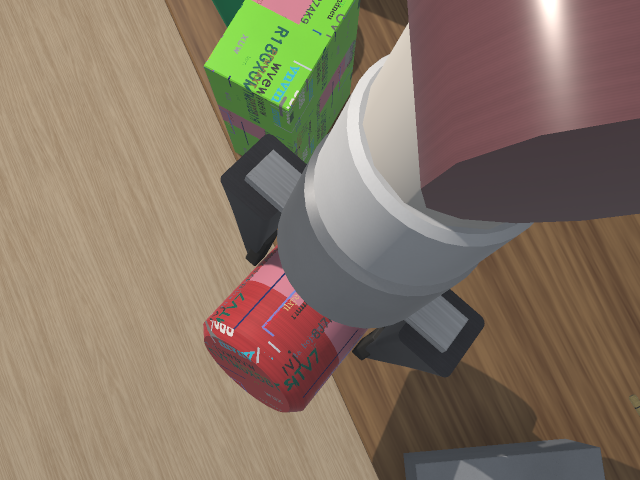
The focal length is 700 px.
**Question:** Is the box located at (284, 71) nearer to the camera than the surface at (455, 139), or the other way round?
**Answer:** The surface at (455, 139) is in front.

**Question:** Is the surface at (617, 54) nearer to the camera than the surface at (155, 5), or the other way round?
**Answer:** The surface at (617, 54).

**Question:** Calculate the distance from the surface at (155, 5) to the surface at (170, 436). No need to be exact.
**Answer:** Roughly 91 cm in a straight line.

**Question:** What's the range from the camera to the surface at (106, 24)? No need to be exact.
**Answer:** Close to 152 cm.

